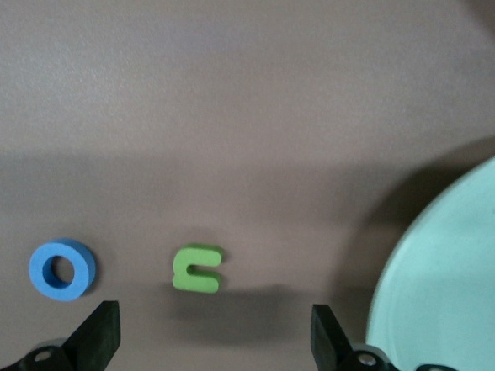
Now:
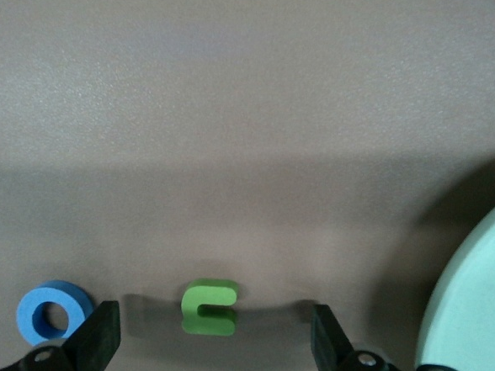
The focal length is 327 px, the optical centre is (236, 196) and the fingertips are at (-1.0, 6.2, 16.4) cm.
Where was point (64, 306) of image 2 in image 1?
[71, 260]
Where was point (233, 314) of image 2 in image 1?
[217, 275]
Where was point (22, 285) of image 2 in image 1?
[34, 241]
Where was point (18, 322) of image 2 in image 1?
[30, 272]
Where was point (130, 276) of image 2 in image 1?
[129, 238]
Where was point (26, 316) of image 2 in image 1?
[37, 267]
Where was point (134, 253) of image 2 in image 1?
[134, 219]
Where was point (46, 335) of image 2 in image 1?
[54, 285]
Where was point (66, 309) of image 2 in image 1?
[73, 262]
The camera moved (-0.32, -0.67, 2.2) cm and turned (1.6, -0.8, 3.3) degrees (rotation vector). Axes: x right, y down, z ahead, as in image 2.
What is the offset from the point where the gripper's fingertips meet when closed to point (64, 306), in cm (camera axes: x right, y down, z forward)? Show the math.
Same point in image 1: (71, 260)
Lens distortion: small
Corrected for the turn = (71, 260) rotated by (-1.6, 0.8, -3.3) degrees = (80, 278)
Parallax in y = 278 - 306 = -28 px
Pixels from centre = 278 - 196 = 82 px
Depth = (focal length * move down - pixels from centre * move ahead) / parallax = (327 * (-0.67) - 82 * 2.2) / (-28) = (-219.09 - 180.4) / (-28) = -399.49 / (-28) = 14.3 cm
Right of the camera = (x - centre x) * depth / focal length = (64 - 236) * 14.3 / 327 = -7.5 cm
Down from the camera = (y - centre y) * depth / focal length = (306 - 196) * 14.3 / 327 = 4.8 cm
Offset = (right, down, depth) - fingertips = (-7.5, 4.8, 14.3) - (-1.0, 6.2, 16.4) = (-6.5, -1.4, -2.1) cm
If I closed now, would that point be between the fingertips? no
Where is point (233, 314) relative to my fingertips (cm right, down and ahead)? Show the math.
Same point in image 1: (217, 275)
Lens distortion: small
Corrected for the turn = (217, 275) rotated by (-1.6, 0.8, -3.3) degrees = (226, 286)
Parallax in y = 286 - 314 = -28 px
Pixels from centre = 286 - 196 = 90 px
Depth = (focal length * move down - pixels from centre * move ahead) / parallax = (327 * (-0.67) - 90 * 2.2) / (-28) = (-219.09 - 198) / (-28) = -417.09 / (-28) = 14.9 cm
Right of the camera = (x - centre x) * depth / focal length = (233 - 236) * 14.9 / 327 = -0.1 cm
Down from the camera = (y - centre y) * depth / focal length = (314 - 196) * 14.9 / 327 = 5.4 cm
Offset = (right, down, depth) - fingertips = (-0.1, 5.4, 14.9) - (-1.0, 6.2, 16.4) = (0.9, -0.8, -1.5) cm
If I closed now, would that point be between the fingertips? yes
